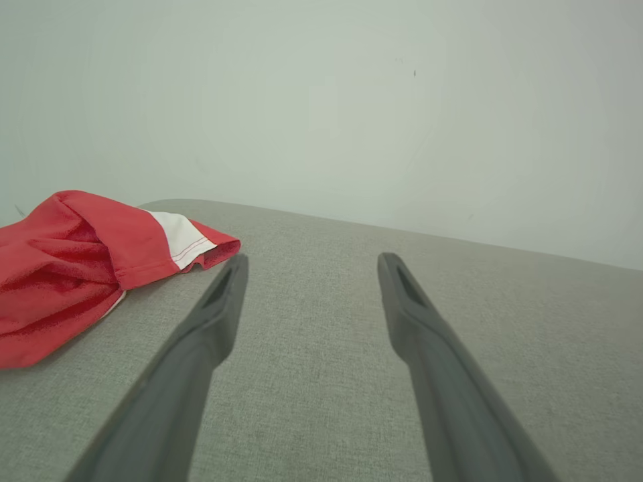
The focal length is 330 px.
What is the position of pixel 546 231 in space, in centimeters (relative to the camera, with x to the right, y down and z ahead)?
(46.8, -1.9, 68.1)

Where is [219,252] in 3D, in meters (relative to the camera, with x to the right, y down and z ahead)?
(-0.112, 0.012, 0.350)

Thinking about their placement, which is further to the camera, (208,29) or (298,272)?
(208,29)

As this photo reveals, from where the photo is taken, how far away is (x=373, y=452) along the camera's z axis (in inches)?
7.75

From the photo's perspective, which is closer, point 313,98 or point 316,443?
point 316,443

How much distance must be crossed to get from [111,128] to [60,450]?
2.180ft

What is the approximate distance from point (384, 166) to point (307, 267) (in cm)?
37.0

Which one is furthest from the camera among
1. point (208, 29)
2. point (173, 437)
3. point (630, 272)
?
point (208, 29)

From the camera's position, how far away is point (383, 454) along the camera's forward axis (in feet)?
0.644

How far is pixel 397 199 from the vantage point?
674mm

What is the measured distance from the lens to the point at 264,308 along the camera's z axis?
28.8 centimetres

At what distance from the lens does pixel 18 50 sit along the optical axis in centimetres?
60.6

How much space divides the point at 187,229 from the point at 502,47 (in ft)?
1.950

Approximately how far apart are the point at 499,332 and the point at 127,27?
0.764 meters

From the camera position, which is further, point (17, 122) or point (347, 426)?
point (17, 122)

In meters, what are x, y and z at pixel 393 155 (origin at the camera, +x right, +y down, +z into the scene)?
(0.139, -0.166, 0.642)

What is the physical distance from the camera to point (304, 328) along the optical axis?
27.3 cm

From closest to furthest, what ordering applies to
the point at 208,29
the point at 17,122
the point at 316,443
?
the point at 316,443
the point at 208,29
the point at 17,122

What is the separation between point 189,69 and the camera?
1.984 feet

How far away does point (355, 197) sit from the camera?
67.8 cm

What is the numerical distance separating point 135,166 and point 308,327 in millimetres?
613

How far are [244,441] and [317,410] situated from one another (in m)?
0.051

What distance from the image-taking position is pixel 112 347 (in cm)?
23.2
